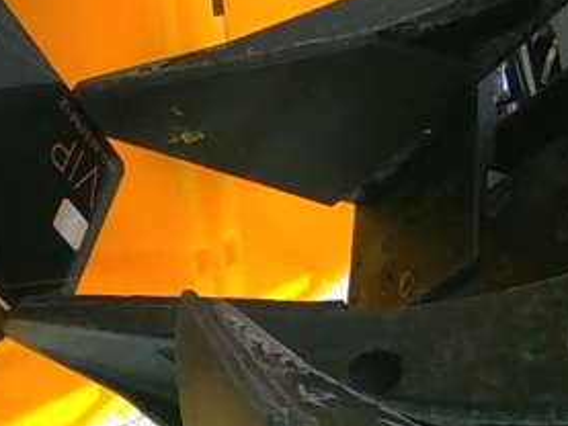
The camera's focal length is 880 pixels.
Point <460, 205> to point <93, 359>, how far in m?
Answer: 0.080 m
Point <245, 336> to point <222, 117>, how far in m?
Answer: 0.093 m
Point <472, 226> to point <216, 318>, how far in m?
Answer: 0.072 m
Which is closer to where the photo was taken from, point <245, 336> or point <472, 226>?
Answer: point <245, 336>
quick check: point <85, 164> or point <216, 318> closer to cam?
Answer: point <216, 318>
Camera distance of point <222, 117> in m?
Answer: 0.207 m
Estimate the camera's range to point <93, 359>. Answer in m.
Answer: 0.174 m
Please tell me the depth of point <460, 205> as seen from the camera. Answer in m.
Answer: 0.191 m
